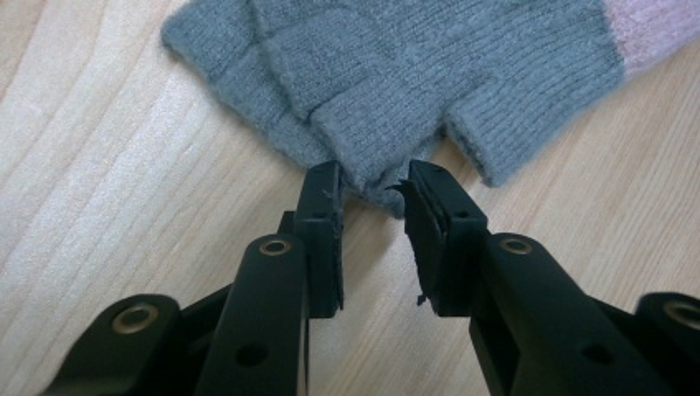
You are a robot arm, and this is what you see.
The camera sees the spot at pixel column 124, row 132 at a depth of 106 mm.
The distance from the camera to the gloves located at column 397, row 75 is 110 mm.
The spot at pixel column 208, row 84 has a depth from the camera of 110 mm.
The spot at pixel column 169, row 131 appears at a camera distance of 109 mm.
